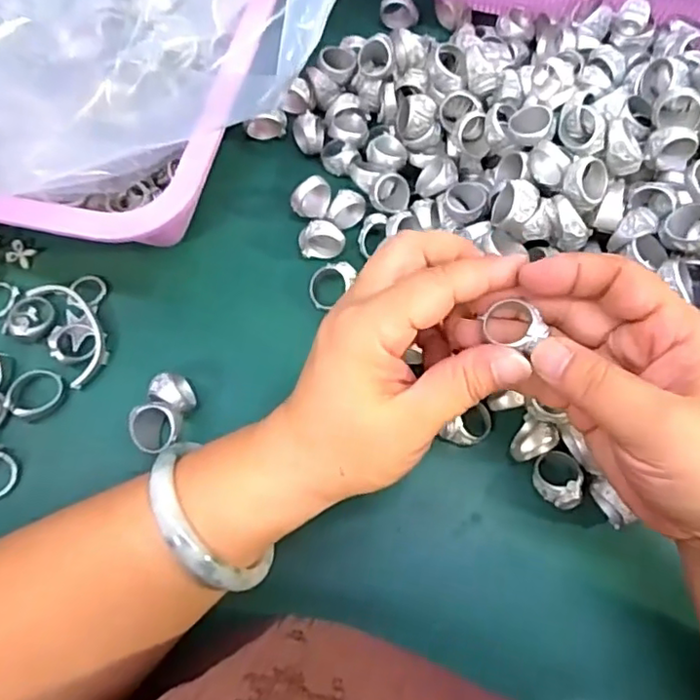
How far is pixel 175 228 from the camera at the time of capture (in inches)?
14.04

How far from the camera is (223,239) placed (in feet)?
1.204

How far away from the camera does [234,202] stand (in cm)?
37.4

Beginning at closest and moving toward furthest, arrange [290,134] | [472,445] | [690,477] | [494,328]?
[690,477] → [494,328] → [472,445] → [290,134]

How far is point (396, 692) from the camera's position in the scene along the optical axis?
27.9cm

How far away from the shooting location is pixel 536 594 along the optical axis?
31.3cm

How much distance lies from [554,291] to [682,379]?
57mm

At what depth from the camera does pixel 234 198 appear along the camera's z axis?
1.231ft

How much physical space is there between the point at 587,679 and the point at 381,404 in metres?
0.185

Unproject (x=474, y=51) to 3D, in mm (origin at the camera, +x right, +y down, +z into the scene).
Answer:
(72, -172, 321)

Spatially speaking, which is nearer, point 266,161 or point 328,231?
point 328,231

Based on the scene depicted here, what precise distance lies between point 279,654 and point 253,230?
8.80 inches

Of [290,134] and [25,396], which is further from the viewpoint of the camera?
[290,134]

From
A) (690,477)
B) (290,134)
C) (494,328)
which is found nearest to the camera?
(690,477)

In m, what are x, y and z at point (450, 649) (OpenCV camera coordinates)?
(0.052, 0.145, 0.311)

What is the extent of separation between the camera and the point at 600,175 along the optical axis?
0.982 feet

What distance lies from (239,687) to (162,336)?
191mm

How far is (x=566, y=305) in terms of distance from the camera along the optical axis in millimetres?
241

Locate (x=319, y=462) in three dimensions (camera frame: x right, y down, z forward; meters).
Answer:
(-0.010, 0.041, 0.237)

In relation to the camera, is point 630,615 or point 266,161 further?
point 266,161

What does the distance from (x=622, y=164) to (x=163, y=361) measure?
10.69 inches

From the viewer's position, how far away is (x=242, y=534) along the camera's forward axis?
0.826ft

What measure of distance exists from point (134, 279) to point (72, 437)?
3.60 inches
